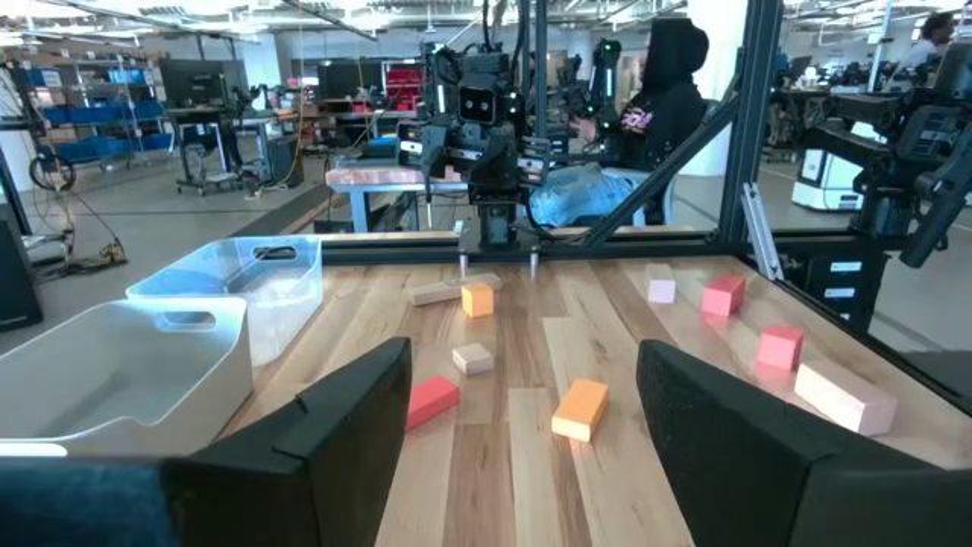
Input: From the camera's viewpoint, should the red block seen at (781, 339) be moved right or left to close the sideways gap to the orange block seen at (582, 407)?
Output: left
Input: If you sort the red block seen at (781, 339) and the orange block seen at (582, 407) by x ascending, which is at index 0, the red block seen at (781, 339) or the orange block seen at (582, 407)?
Output: the orange block
